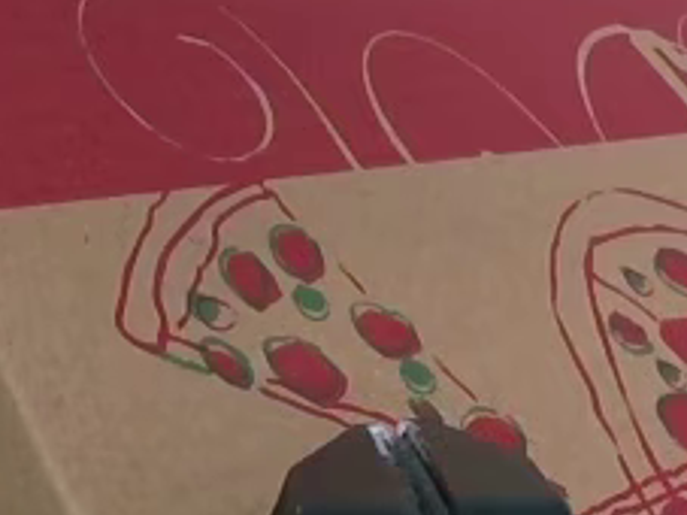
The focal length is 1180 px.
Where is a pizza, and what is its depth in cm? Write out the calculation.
Pixel: (237, 292)
Endpoints: (140, 238), (473, 390)
Apparent span = sqrt((473 - 140)^2 + (390 - 238)^2) = 366 px
True span: about 3.8 cm
Depth = focal length * true span / apparent span = 1180 * 3.8 / 366 = 12.3 cm
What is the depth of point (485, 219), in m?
0.145
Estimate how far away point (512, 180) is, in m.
0.153
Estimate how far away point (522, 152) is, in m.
0.158
